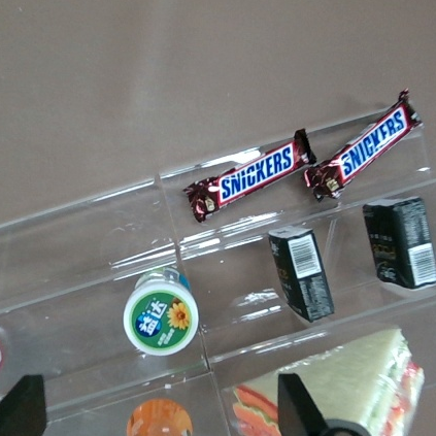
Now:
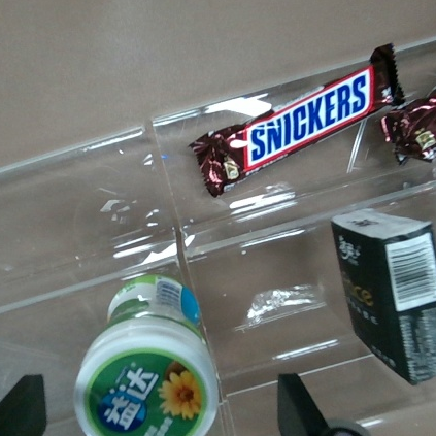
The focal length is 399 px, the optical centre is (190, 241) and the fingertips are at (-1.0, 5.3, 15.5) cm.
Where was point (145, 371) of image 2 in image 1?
[160, 302]
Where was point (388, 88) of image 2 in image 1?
[304, 154]
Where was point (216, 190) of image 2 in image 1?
[201, 218]
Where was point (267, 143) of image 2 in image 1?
[231, 188]
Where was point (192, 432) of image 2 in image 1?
[185, 337]
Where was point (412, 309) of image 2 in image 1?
[306, 277]
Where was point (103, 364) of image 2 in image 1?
[138, 299]
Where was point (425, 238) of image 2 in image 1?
[308, 237]
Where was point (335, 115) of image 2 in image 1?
[273, 171]
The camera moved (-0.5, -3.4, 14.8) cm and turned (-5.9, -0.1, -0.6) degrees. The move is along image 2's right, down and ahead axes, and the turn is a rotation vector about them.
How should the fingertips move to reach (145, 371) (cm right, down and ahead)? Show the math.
Same point in image 1: (160, 302)
Lens distortion: small
With the camera's turn undone = (160, 302) rotated by (5.9, 0.1, 0.6) degrees = (161, 260)
Parallax in y = 260 - 371 = -111 px
Pixels from centre = 260 - 241 = 19 px
Depth = (focal length * move down - pixels from centre * move ahead) / parallax = (399 * (-3.4) - 19 * 14.8) / (-111) = (-1356.6 - 281.2) / (-111) = -1637.8 / (-111) = 14.8 cm
Right of the camera = (x - centre x) * depth / focal length = (145 - 190) * 14.8 / 399 = -1.7 cm
Down from the camera = (y - centre y) * depth / focal length = (371 - 241) * 14.8 / 399 = 4.8 cm
From the fingertips = (right, down, depth) - fingertips = (-1.7, 4.8, 14.8) - (-1.0, 5.3, 15.5) = (-0.7, -0.5, -0.7) cm
Would closing now pinch that exact spot? yes
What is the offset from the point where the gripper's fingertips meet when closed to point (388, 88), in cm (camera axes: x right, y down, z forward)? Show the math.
Same point in image 1: (304, 154)
Lens distortion: small
With the camera's turn undone = (304, 154) rotated by (5.9, 0.1, 0.6) degrees = (309, 111)
Parallax in x = 309 - 388 = -79 px
Pixels from centre = 309 - 190 = 119 px
Depth = (focal length * move right - pixels from centre * move ahead) / parallax = (399 * (-0.5) - 119 * 14.8) / (-79) = (-199.5 - 1761.2) / (-79) = -1960.7 / (-79) = 24.8 cm
Right of the camera ≈ 12.5 cm
Down from the camera ≈ -9.7 cm
From the fingertips = (right, down, depth) - fingertips = (12.5, -9.7, 24.8) - (-1.0, 5.3, 15.5) = (13.5, -15.0, 9.3) cm
Would closing now pinch that exact spot? no
